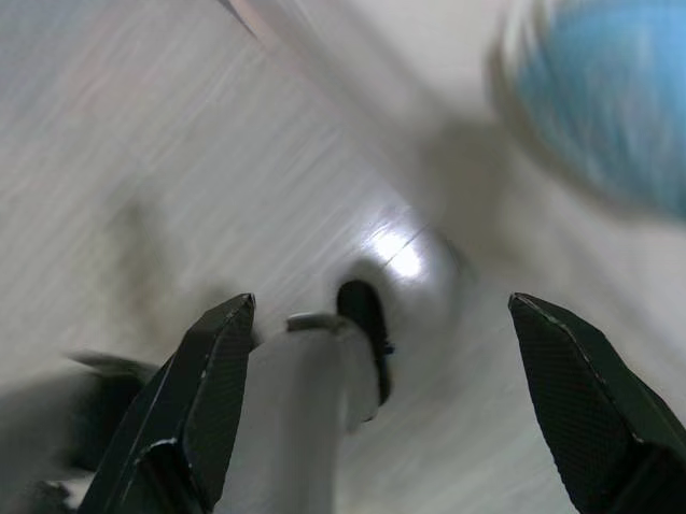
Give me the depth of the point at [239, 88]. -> ~62.7 centimetres.
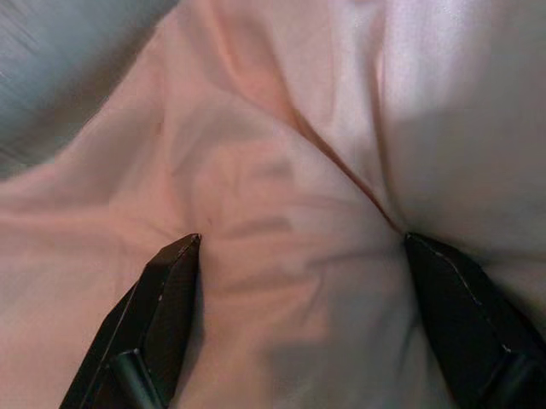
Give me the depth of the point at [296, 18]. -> ~9.2 centimetres.
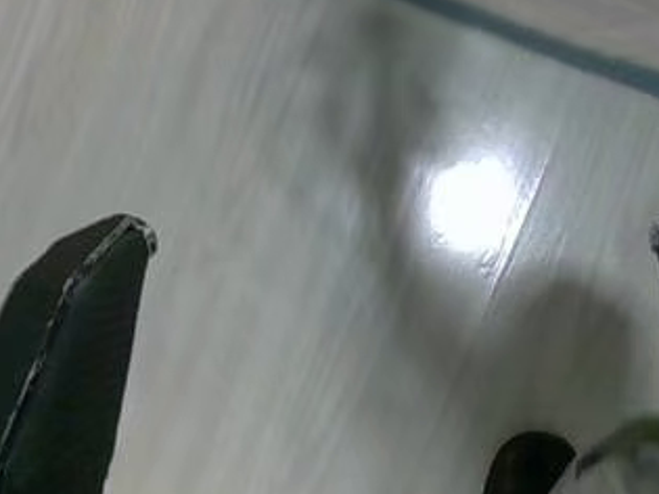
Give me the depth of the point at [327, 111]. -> ~60.1 centimetres.
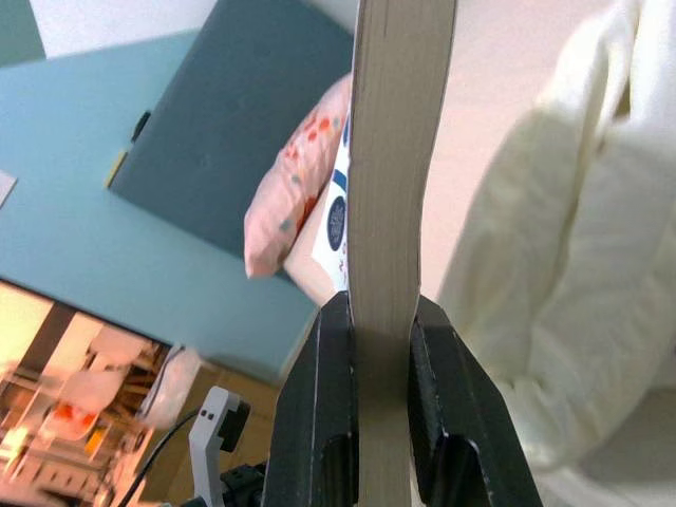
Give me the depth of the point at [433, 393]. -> ~6.9 centimetres.
